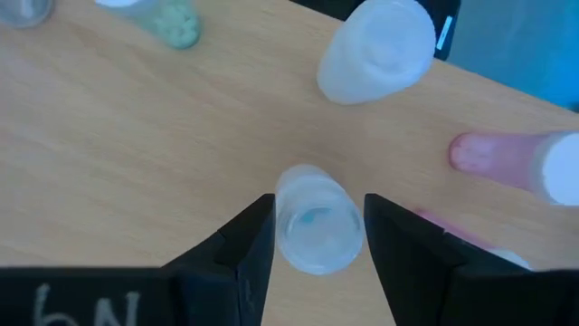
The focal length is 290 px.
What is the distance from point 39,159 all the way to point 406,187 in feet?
0.644

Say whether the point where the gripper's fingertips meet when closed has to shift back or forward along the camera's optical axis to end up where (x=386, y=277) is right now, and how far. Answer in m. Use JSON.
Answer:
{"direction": "back", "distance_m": 0.022}

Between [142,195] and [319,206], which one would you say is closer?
[319,206]

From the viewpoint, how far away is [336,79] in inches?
4.89

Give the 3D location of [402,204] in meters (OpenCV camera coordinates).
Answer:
(0.063, 0.024, 0.162)

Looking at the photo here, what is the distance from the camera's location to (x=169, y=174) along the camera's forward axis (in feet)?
0.510

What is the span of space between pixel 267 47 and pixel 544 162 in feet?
0.408

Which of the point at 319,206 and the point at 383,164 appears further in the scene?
the point at 383,164

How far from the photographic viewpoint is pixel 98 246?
159mm

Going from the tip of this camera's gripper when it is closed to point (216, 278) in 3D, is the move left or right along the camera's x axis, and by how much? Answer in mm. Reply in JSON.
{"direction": "left", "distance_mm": 24}

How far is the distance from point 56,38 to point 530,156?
21.6 cm

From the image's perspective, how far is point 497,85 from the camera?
15.6cm

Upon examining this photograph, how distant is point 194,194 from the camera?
157 mm

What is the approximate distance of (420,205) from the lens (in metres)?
0.163

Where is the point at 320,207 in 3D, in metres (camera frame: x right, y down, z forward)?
(0.010, 0.014, 0.090)

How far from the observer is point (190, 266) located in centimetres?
5.9

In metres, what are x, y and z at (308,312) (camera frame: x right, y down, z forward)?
(0.011, 0.087, 0.168)

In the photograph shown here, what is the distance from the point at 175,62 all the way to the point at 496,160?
0.161m

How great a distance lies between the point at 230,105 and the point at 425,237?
11.3cm

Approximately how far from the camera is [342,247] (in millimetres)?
88

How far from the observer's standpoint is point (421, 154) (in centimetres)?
15.9

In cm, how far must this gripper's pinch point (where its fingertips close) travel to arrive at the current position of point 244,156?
6.1

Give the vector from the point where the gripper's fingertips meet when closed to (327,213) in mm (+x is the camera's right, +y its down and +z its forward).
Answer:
(1, -3, -20)

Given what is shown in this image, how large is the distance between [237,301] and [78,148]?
13.5cm
